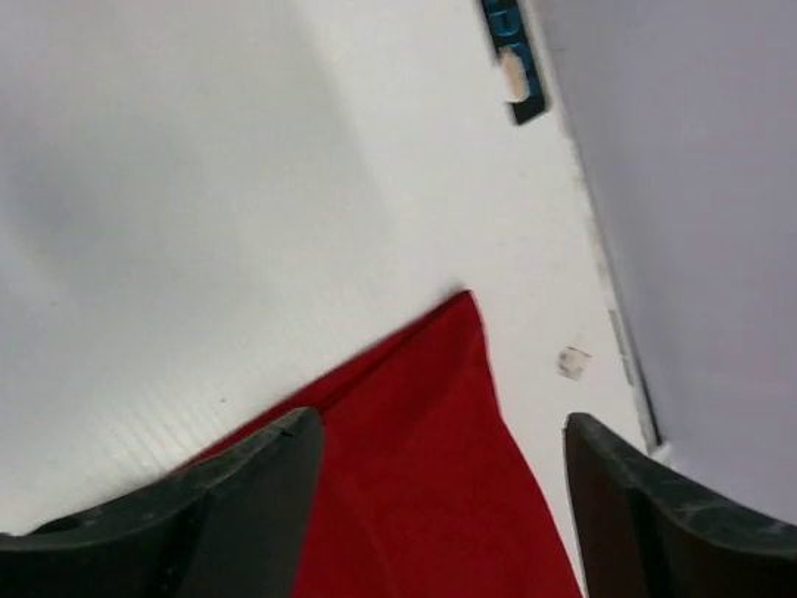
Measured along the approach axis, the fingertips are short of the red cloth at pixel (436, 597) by 2 cm.
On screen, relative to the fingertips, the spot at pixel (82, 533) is lower.
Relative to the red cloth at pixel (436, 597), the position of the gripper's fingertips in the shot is higher.
